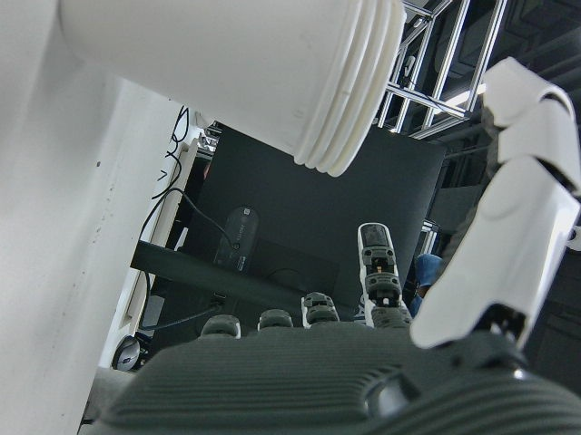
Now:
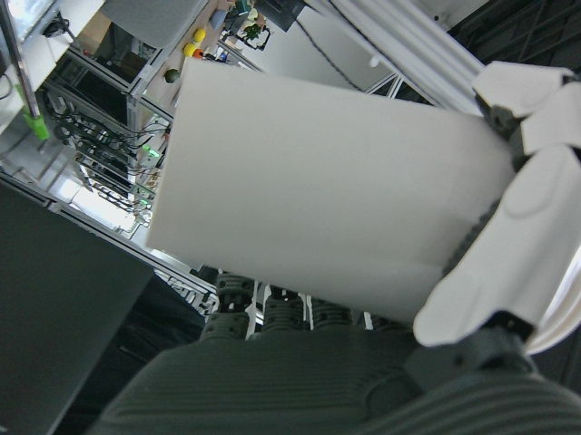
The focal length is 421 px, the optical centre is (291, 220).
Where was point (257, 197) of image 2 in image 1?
out of view
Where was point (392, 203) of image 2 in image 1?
out of view
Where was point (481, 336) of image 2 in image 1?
on the gripper
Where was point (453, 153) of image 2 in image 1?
out of view
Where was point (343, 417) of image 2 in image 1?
on the gripper
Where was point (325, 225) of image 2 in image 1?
out of view
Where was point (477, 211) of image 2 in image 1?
out of view
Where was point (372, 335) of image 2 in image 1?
on the gripper
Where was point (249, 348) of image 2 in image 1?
on the gripper
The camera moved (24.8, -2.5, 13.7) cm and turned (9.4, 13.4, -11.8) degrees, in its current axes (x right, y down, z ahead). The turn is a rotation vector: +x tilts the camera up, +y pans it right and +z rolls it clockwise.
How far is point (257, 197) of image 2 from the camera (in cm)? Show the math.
In image 1: out of view, so can't triangulate
Depth ≈ 11.2 cm
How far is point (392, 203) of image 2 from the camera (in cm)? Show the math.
In image 1: out of view, so can't triangulate
Depth ≈ 10.9 cm
